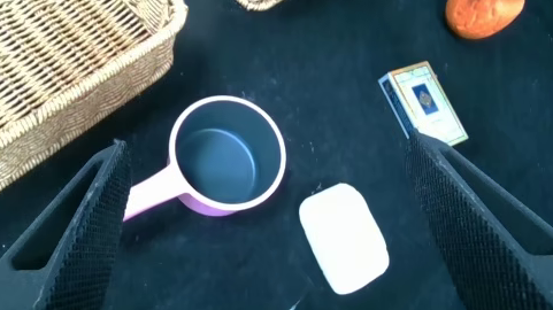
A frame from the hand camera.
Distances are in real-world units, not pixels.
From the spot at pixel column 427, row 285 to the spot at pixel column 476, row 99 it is 23.6 centimeters.
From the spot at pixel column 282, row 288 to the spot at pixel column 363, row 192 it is 12.2 centimeters.
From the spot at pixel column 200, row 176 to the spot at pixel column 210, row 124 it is 4.4 centimeters.
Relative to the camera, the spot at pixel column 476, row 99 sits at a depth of 46.5 centimeters.
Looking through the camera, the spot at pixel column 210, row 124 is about 30.9 centimeters away.
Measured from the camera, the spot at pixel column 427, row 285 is 35.8 centimeters away.
